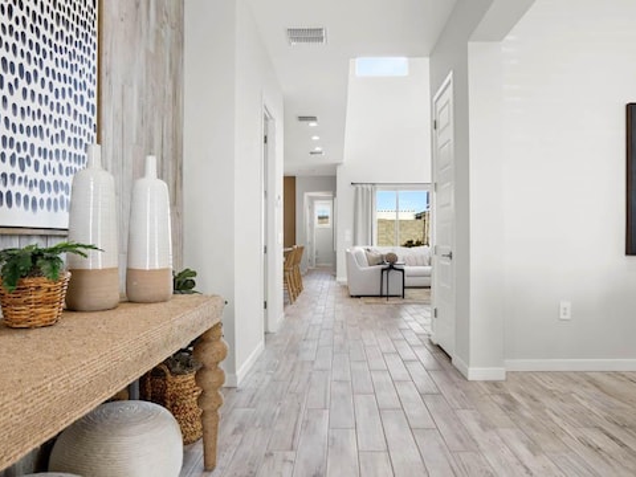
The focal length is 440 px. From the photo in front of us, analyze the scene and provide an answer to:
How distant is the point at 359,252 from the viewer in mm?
7518

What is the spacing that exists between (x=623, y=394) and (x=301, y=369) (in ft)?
6.80

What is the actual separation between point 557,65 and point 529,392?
2.32 m

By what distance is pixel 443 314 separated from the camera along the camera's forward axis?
3.74m

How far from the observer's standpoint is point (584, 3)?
10.4 ft

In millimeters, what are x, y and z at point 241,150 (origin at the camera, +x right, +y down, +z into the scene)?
(-521, -603, 3045)

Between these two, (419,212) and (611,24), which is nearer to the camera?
(611,24)

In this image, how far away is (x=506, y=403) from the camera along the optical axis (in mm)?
2524

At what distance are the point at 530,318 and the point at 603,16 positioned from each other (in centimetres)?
228

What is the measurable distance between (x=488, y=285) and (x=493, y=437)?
1.14 meters

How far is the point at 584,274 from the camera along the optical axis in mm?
3190

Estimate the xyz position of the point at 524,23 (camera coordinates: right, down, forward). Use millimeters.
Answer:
(1514, -1581, 3206)

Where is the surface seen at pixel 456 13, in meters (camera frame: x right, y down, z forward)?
(1.03, -1.67, 3.25)

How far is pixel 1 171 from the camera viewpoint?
1.26m

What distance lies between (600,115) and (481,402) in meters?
2.26

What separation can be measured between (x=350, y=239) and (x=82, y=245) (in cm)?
919

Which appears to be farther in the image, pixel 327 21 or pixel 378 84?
pixel 378 84

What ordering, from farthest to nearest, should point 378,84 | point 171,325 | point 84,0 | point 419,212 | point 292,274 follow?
point 419,212 → point 378,84 → point 292,274 → point 84,0 → point 171,325

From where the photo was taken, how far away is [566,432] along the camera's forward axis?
213 cm

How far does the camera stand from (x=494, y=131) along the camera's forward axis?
9.80 ft

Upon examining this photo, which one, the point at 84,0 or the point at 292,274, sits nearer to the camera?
the point at 84,0

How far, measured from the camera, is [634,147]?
3.14m

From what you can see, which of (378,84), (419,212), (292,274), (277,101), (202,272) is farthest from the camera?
(419,212)
